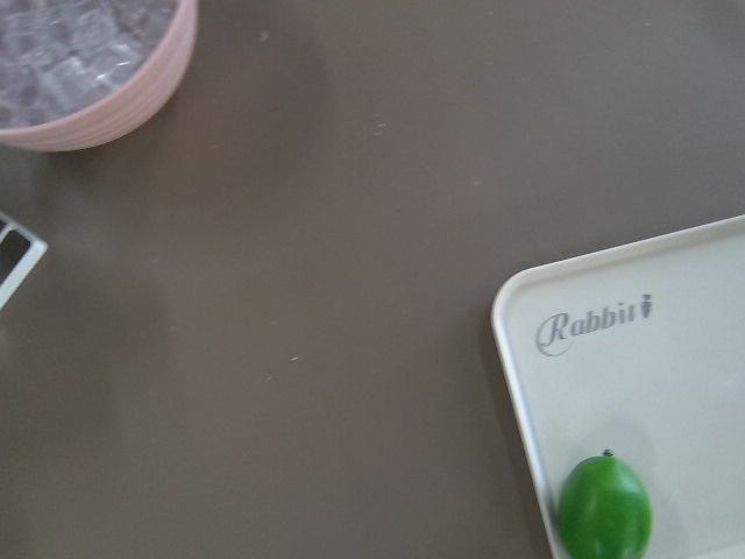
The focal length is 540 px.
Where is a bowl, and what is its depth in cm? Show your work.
Position in the image: (114, 115)
Edge pixels: (37, 151), (195, 37)
Apparent size = sqrt((195 - 37)^2 + (151 - 37)^2) = 195 px
Real size: about 12.9 cm
Depth = focal length * real size / apparent size = 540 * 12.9 / 195 = 35.7 cm
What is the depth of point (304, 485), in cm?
36.9
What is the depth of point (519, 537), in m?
0.36
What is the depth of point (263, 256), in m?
0.40
